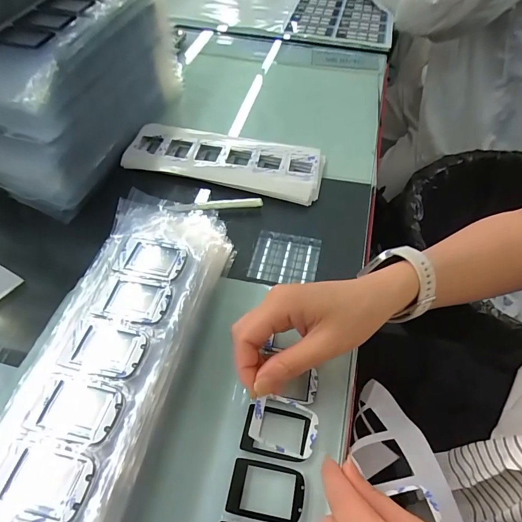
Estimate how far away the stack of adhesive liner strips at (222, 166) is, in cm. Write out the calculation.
Edge pixels: (132, 141), (321, 180)
Physical size ≈ 23.9 cm
Size in pixels = √((321 - 132)² + (180 - 141)²) = 193 px
Focal length ≈ 370 px
Depth = focal length × physical size / size in pixels = 370 × 23.9 / 193 = 45.8 cm
